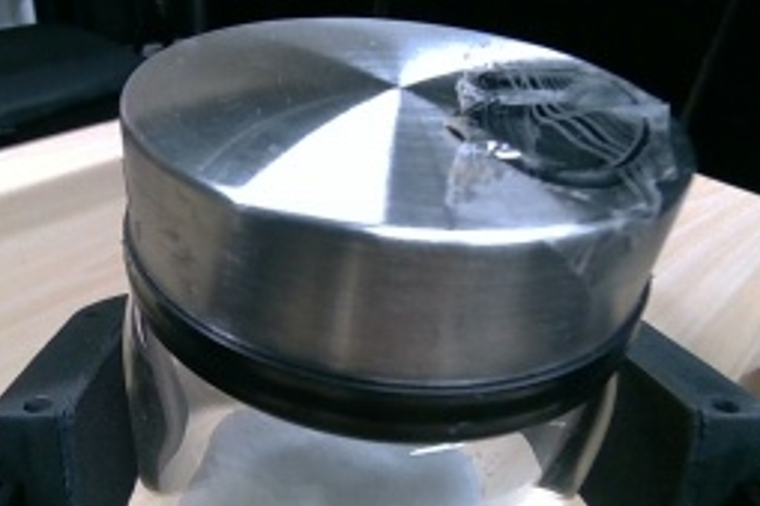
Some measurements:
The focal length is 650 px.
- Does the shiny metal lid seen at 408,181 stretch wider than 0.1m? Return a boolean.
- False
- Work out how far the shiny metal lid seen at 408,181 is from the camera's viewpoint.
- Approx. 2.1in
